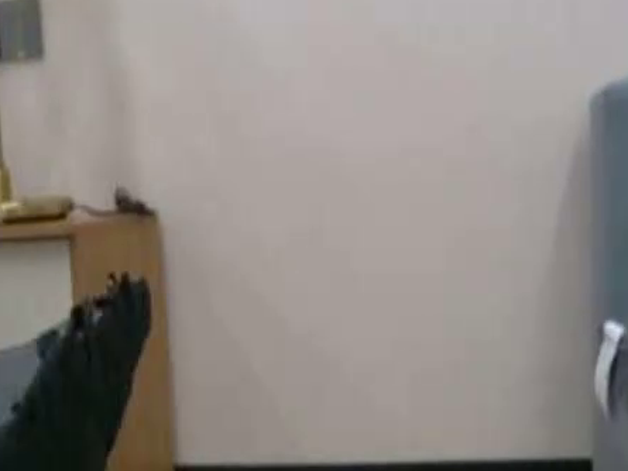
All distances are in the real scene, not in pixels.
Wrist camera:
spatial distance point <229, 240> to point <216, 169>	0.1m
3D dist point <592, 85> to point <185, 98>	0.8m
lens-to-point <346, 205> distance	1.3m
